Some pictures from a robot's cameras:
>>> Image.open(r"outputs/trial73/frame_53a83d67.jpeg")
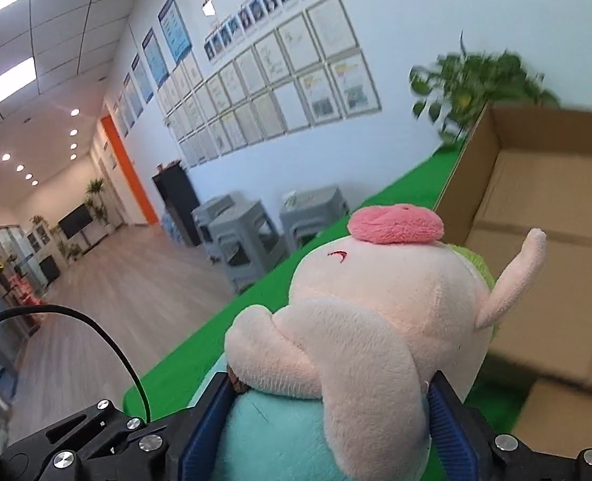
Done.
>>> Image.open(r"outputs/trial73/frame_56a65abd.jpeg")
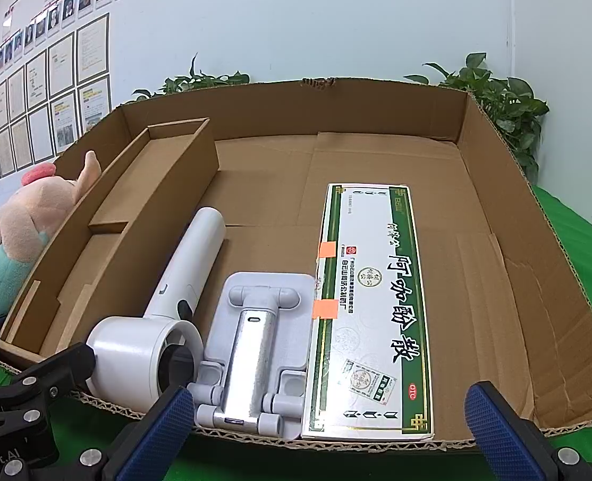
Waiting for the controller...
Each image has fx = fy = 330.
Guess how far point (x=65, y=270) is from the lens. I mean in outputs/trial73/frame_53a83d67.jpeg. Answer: 5.9 m
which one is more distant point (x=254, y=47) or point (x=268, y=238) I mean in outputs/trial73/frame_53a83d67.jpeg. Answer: point (x=268, y=238)
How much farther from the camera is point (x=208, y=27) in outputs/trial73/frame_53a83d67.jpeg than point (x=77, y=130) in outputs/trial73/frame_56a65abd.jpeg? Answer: 0.7 m
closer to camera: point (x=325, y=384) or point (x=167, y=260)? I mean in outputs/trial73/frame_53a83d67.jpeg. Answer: point (x=325, y=384)
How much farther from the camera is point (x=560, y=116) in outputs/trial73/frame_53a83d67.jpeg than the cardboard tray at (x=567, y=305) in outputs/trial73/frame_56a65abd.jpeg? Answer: 0.2 m
